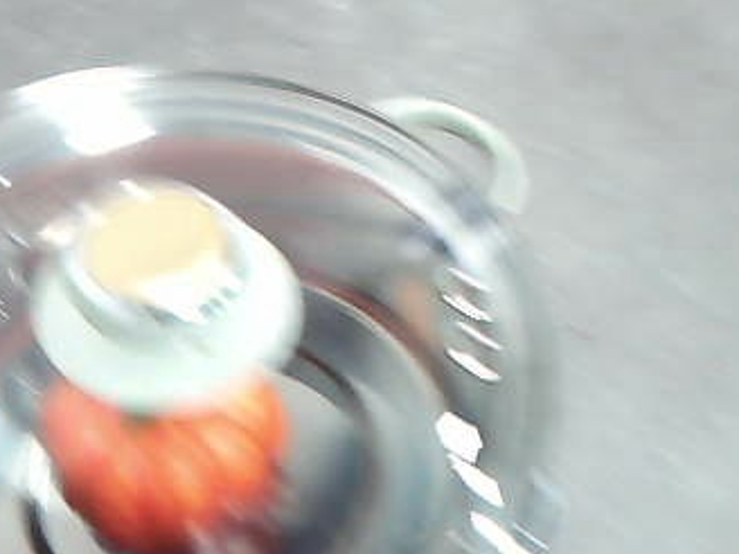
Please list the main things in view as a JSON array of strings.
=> ["pot", "transparent lid", "lid knob", "pale side handle", "orange-red pumpkin-like object", "grey surface"]
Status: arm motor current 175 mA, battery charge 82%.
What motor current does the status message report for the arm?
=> The status message reports an arm motor current of 175 mA.
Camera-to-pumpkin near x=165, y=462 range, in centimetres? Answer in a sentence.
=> I'd estimate 31.8 cm.
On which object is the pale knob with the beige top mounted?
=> The pale knob is mounted on the transparent lid.
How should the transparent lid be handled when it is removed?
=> The lid should be grasped firmly by its knob, lifted straight up and set down gently, as it may be breakable.
